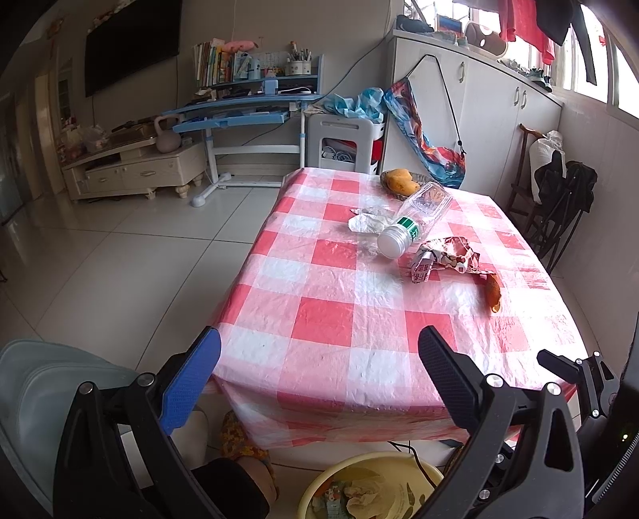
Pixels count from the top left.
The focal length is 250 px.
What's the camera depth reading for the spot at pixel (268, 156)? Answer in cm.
About 151 cm.
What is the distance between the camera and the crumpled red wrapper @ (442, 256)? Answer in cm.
I'd say 25 cm.
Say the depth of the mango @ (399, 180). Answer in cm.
About 45 cm.
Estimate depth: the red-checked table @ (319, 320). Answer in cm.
Depth: 24 cm.
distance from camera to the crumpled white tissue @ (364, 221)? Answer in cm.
36 cm from the camera.
